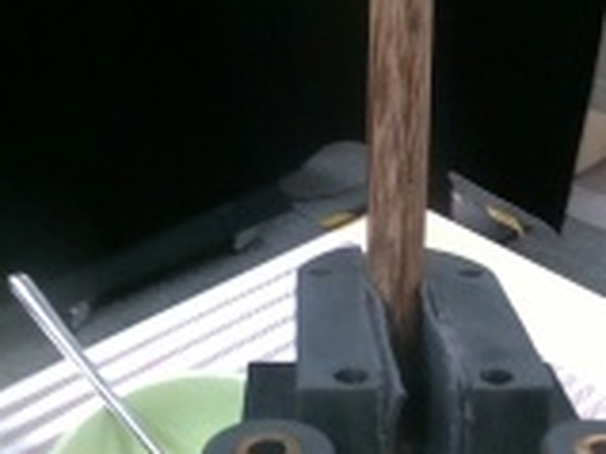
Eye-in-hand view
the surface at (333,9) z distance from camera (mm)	1726
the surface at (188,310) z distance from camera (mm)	582
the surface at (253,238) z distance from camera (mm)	1803
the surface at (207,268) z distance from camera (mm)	1733
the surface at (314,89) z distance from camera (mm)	1763
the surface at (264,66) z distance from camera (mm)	1652
